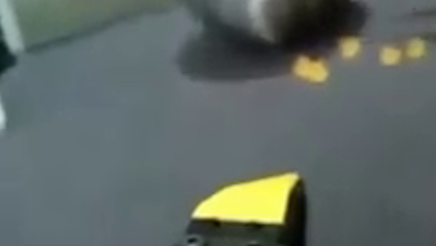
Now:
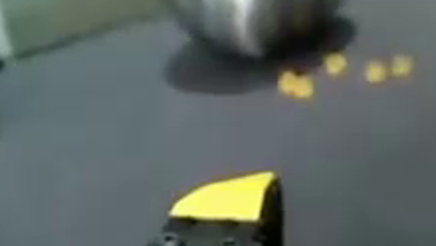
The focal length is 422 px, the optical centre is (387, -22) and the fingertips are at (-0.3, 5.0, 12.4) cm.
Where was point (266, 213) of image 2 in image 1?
[290, 215]
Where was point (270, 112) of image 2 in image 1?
[285, 98]
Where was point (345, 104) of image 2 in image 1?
[361, 88]
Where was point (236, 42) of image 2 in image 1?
[250, 28]
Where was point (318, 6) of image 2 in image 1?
out of view
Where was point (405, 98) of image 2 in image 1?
[419, 81]
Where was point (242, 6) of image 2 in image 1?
out of view
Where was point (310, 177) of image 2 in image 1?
[328, 164]
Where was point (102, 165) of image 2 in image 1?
[117, 159]
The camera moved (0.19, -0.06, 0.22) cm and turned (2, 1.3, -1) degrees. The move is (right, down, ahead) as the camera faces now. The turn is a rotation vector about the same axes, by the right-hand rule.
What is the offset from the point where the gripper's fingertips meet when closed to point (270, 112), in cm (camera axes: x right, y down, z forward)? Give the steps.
Match in image 1: (285, 98)
Lens distortion: too large to triangulate
Estimated depth ≈ 28.8 cm
Right of the camera ≈ -8.5 cm
Down from the camera ≈ 9.7 cm
Offset = (right, down, depth) − fingertips = (-8.5, 9.7, 28.8) − (-0.3, 5.0, 12.4) = (-8.2, 4.7, 16.4) cm
Between the fingers? no
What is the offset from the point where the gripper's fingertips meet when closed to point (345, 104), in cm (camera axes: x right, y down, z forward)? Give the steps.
Match in image 1: (361, 88)
Lens distortion: small
With the camera's turn undone = (361, 88) rotated by (-2, -1.3, 1) degrees = (349, 104)
Shift in x = 349 − 345 = 4 px, too small to triangulate
Estimated depth ≈ 28.8 cm
Right of the camera ≈ -3.0 cm
Down from the camera ≈ 8.9 cm
Offset = (right, down, depth) − fingertips = (-3.0, 8.9, 28.8) − (-0.3, 5.0, 12.4) = (-2.7, 3.9, 16.4) cm
Between the fingers? no
